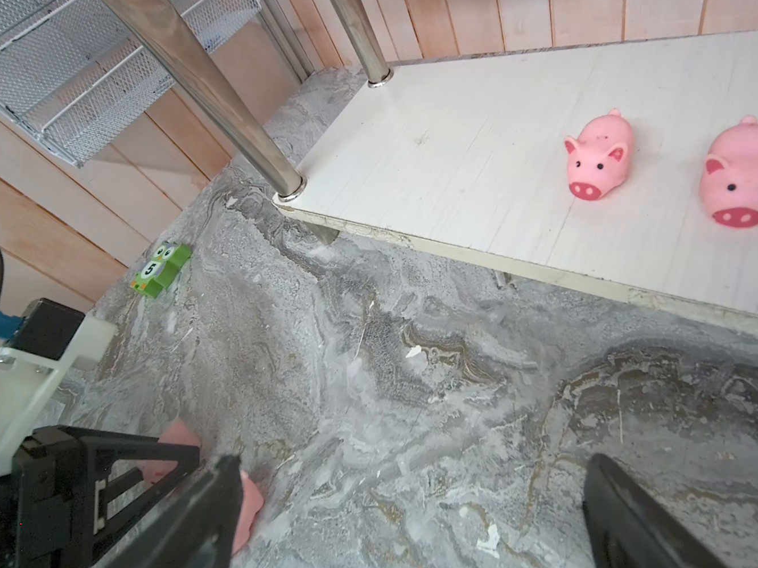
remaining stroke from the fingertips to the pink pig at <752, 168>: 11 centimetres
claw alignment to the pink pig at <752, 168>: right 15 centimetres, up 5 centimetres
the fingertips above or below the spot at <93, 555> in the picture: above
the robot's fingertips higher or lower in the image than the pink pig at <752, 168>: lower
